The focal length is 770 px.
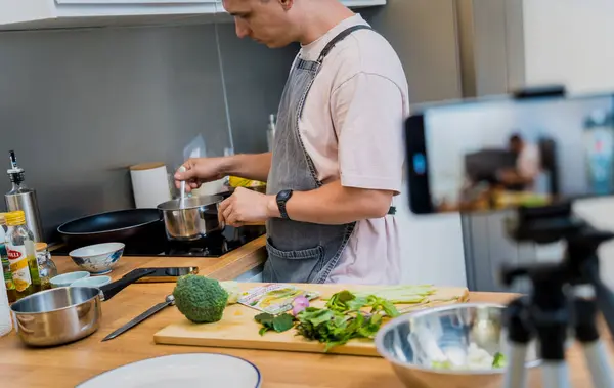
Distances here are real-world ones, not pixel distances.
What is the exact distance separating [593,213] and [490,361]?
2131mm

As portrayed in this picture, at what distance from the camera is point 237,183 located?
2430mm

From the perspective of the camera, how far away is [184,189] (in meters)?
2.19

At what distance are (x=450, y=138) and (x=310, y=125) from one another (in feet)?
3.47

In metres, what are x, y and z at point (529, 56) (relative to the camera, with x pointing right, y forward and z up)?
(0.88, 3.03, 0.54)

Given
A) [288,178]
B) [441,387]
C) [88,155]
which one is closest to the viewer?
[441,387]

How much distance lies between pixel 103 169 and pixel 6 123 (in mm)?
372

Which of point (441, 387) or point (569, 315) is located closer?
point (569, 315)

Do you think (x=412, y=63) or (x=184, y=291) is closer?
(x=184, y=291)

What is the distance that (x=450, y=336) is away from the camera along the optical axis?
1113mm

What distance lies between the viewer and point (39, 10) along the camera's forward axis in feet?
5.43

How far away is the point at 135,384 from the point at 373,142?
27.2 inches

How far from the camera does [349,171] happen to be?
1.59 m

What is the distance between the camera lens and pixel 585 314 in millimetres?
684

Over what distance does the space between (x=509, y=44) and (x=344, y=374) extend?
2139mm

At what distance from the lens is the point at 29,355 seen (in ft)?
4.58

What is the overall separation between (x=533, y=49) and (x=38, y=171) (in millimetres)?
1920

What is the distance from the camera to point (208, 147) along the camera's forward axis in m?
2.76

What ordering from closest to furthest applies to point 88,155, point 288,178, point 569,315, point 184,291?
point 569,315 < point 184,291 < point 288,178 < point 88,155

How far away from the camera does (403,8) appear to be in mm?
2914

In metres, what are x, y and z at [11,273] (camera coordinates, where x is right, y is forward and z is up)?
(-0.63, 1.66, -0.17)

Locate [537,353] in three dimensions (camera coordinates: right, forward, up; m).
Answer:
(0.21, 0.70, -0.14)

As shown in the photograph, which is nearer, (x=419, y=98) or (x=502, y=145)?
(x=502, y=145)
